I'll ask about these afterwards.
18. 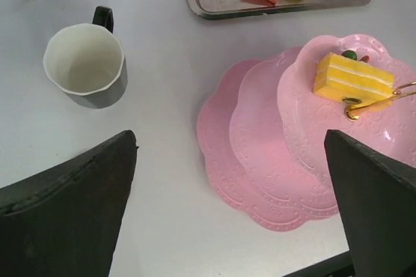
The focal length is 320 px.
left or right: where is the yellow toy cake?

right

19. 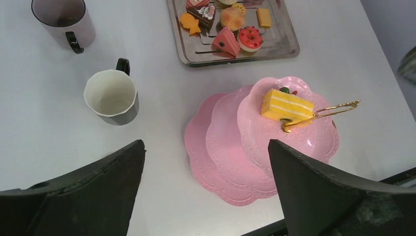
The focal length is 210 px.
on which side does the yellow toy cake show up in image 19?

right

